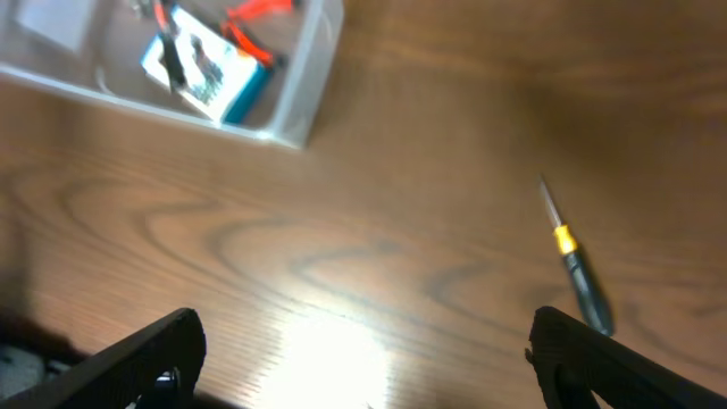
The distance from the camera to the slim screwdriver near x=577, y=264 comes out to 0.323 metres.
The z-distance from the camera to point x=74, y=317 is 0.419 metres.
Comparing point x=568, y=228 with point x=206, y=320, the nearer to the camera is point x=568, y=228.
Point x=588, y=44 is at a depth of 0.342 metres.
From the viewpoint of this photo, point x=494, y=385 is 0.334 metres away.
